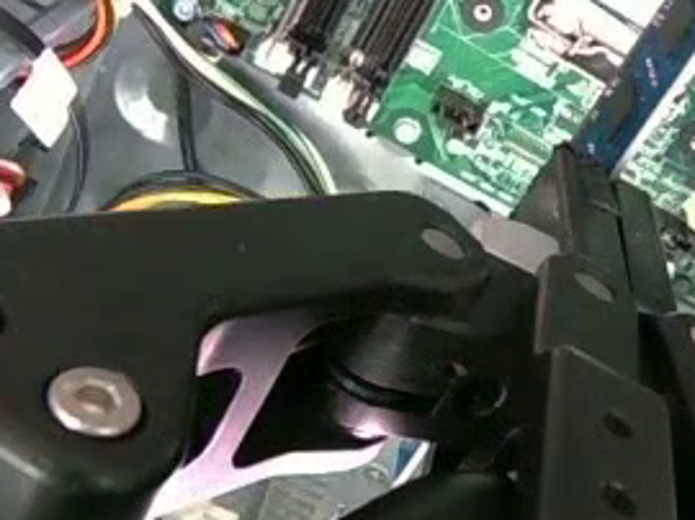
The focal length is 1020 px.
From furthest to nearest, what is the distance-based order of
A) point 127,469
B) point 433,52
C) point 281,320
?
1. point 433,52
2. point 281,320
3. point 127,469

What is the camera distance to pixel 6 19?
0.250 meters

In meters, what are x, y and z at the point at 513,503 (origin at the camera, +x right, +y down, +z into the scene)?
(0.014, 0.020, 0.084)

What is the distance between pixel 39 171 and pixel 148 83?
4.8cm

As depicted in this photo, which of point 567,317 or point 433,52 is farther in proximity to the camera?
point 433,52

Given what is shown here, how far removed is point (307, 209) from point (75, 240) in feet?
0.086

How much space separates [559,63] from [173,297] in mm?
223

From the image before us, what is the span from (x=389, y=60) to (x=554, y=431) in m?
0.222

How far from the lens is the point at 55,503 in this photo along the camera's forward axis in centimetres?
7.1

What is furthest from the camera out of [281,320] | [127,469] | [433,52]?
[433,52]

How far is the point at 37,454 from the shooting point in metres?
0.072

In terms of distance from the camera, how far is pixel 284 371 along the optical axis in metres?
0.111

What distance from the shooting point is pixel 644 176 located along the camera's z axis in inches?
12.00

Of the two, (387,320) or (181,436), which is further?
(387,320)

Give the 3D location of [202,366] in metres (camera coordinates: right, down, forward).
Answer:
(-0.013, 0.010, 0.093)

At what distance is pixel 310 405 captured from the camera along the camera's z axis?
0.111 m

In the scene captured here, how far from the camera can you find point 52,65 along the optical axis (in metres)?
0.255

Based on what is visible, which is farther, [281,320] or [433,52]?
[433,52]

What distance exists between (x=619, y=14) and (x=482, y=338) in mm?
192

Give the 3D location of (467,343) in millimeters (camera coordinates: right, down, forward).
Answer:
(13, 9, 111)

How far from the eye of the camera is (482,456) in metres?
0.101

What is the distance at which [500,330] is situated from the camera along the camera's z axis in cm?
11.4
